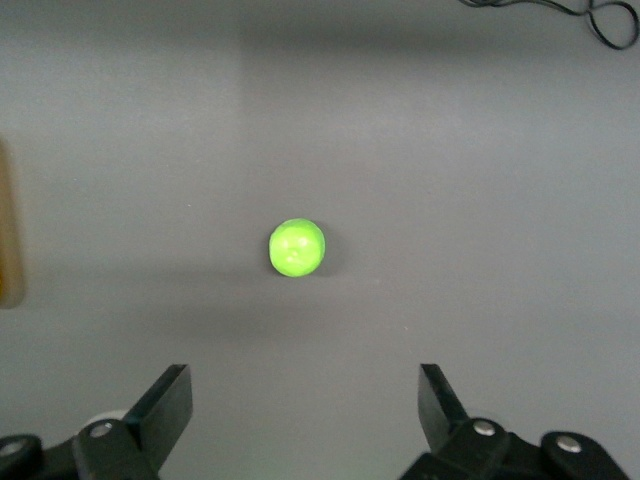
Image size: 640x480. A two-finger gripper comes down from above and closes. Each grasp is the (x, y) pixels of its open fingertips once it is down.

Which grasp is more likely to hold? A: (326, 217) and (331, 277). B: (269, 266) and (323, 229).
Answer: B

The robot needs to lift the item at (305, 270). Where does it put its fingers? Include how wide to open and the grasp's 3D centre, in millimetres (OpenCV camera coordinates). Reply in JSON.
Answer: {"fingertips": [[265, 236], [328, 259]], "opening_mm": 90, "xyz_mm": [-34, 8, 520]}

